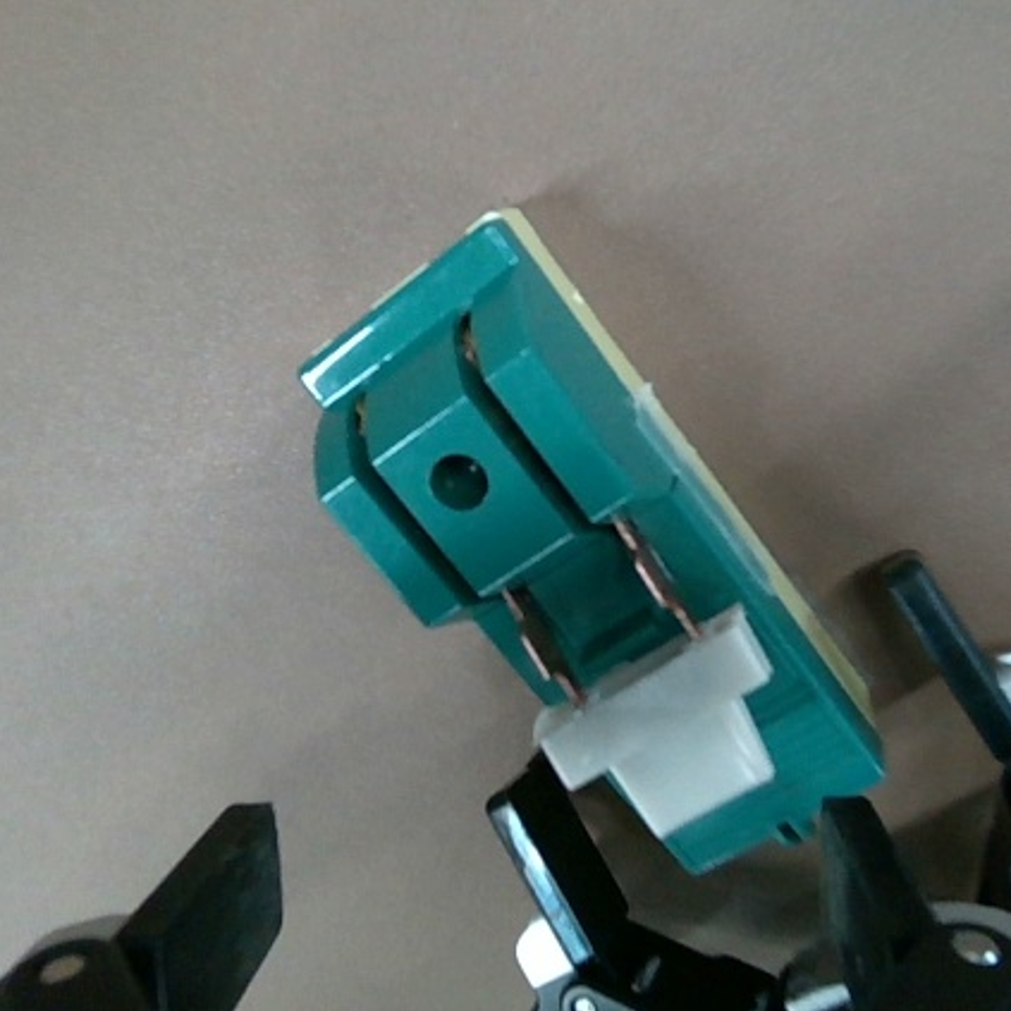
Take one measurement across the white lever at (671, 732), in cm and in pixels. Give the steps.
Physical span: about 2.5 cm
Edge pixels: (639, 674), (714, 810)
Span in the image = sqrt((714 - 639)^2 + (810 - 674)^2) = 155 px
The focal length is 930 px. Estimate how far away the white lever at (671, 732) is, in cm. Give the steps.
Distance from the camera = focal length * physical span / span in the image = 930 * 2.5 / 155 = 15.0 cm
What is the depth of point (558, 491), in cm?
13.7
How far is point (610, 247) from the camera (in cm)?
16.7
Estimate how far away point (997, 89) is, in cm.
15.3
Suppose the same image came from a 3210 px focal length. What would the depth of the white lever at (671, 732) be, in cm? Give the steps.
Distance from the camera = focal length * physical span / span in the image = 3210 * 2.5 / 155 = 51.8 cm
